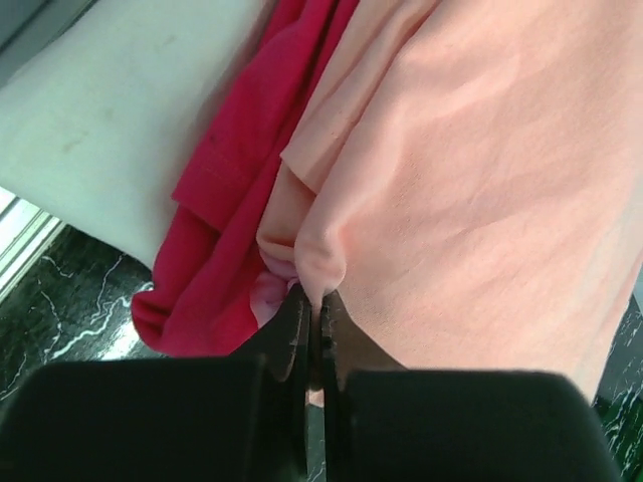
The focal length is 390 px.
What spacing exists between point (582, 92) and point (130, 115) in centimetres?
18.8

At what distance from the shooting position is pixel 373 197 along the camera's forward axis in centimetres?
13.6

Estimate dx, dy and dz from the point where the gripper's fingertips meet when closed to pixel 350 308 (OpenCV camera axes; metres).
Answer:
(0.012, 0.004, -0.005)

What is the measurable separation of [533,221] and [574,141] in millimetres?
42

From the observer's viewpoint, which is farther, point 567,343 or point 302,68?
point 567,343

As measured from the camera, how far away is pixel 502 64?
0.16m

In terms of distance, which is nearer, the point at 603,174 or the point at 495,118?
the point at 495,118

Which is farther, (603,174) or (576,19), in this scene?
(603,174)

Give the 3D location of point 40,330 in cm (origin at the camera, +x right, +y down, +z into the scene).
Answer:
(-11.9, 3.6, 16.3)

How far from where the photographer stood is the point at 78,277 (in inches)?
6.54

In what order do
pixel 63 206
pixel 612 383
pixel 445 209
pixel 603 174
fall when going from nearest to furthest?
pixel 63 206 < pixel 445 209 < pixel 603 174 < pixel 612 383

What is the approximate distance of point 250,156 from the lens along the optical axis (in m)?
0.14

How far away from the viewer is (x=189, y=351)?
0.14 meters

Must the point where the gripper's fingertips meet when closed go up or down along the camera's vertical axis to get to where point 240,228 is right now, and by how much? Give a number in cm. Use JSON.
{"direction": "up", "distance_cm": 2.5}

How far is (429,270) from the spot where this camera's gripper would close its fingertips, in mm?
46

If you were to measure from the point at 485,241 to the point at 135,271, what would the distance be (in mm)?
155

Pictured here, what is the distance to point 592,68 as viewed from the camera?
0.17 m

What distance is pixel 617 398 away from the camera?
54.4 centimetres

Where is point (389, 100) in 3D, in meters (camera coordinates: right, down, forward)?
(0.023, -0.049, 0.134)

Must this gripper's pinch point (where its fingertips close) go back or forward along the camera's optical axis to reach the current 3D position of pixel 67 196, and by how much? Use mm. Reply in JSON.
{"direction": "back", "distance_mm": 24}

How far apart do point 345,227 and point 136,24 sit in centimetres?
9.5

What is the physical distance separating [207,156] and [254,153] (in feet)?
0.05

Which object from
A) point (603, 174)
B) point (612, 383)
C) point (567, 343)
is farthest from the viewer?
point (612, 383)

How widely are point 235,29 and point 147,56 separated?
32mm

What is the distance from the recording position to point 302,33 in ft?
0.44

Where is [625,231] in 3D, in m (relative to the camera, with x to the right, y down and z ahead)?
(0.167, -0.007, 0.214)

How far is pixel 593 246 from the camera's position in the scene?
19.7cm
